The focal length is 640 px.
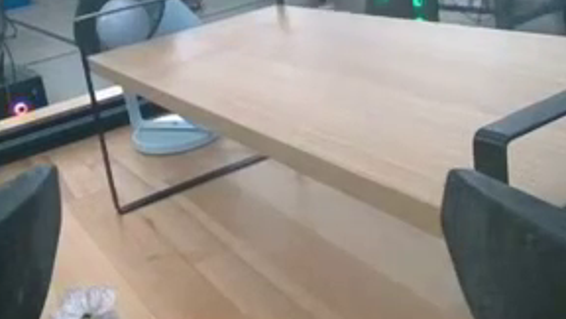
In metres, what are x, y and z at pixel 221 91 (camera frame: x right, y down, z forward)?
(-0.036, -0.038, 0.357)

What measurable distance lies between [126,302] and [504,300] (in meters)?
0.381

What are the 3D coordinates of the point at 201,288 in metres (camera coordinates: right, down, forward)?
(-0.058, 0.089, 0.451)

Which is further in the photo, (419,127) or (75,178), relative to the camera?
(75,178)

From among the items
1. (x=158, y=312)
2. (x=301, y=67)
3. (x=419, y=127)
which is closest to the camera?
(x=419, y=127)

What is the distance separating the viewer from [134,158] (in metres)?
0.683

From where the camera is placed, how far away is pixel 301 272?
45.5cm

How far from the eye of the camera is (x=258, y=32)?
0.489 metres

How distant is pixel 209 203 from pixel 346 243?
0.138 m

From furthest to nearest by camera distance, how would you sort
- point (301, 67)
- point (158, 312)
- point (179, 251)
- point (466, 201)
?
point (179, 251) > point (158, 312) > point (301, 67) > point (466, 201)

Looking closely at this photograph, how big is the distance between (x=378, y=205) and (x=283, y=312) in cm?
19.3

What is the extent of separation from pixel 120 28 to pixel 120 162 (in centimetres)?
14.5

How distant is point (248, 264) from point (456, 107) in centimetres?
23.5

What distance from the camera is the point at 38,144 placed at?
0.739 m

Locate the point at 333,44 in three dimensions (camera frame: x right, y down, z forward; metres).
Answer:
(0.032, -0.076, 0.422)

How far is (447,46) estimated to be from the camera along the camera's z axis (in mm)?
377

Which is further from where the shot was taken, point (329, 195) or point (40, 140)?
point (40, 140)

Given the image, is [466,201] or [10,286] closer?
[10,286]

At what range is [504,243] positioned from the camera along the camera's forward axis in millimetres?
95

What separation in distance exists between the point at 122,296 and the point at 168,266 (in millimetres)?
43

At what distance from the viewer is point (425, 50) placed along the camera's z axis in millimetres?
379

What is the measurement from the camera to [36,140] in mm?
737

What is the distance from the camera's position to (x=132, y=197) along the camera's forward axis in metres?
0.596
